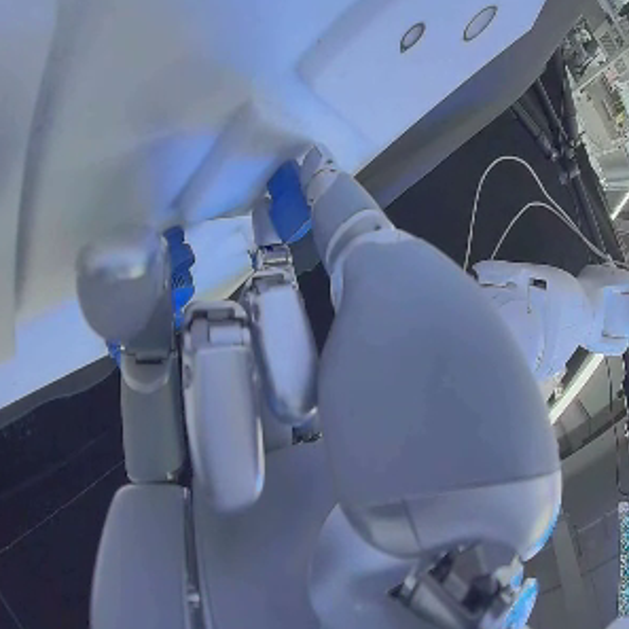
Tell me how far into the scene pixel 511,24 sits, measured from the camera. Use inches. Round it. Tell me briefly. In this image, the depth of pixel 511,24 is roughly 4 in.
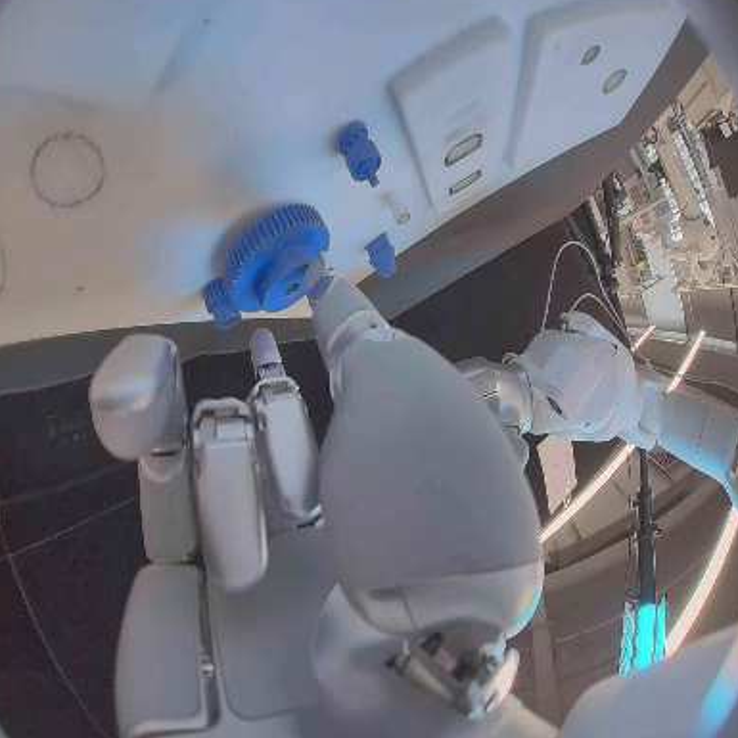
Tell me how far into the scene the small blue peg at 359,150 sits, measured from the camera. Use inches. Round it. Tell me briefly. In this image, the depth of the small blue peg at 359,150 is roughly 4 in.
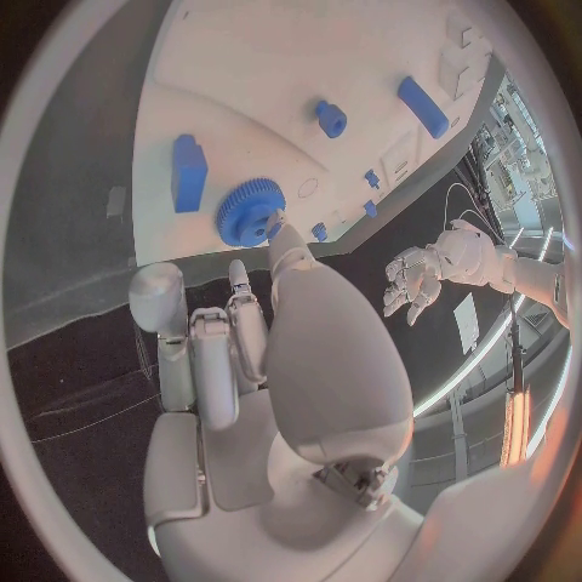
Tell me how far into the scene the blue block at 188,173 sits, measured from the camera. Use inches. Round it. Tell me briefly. In this image, the depth of the blue block at 188,173 is roughly 2 in.
